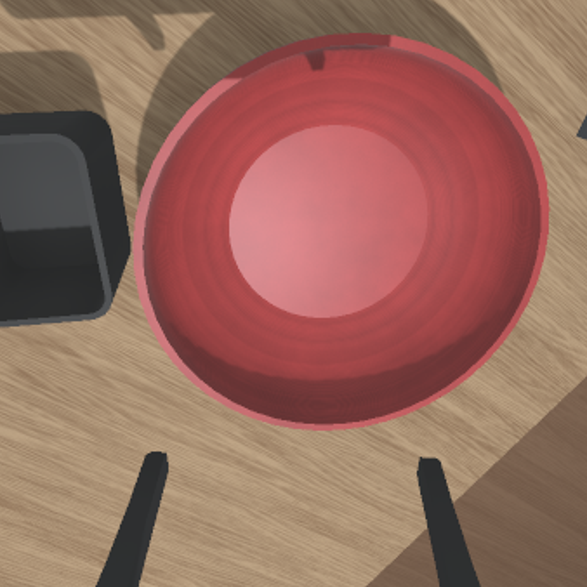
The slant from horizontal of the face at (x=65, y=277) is 90°.
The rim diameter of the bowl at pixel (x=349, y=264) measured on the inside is 20.8cm.
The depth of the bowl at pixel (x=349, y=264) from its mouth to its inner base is 5.6cm.
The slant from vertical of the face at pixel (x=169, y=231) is 39°.
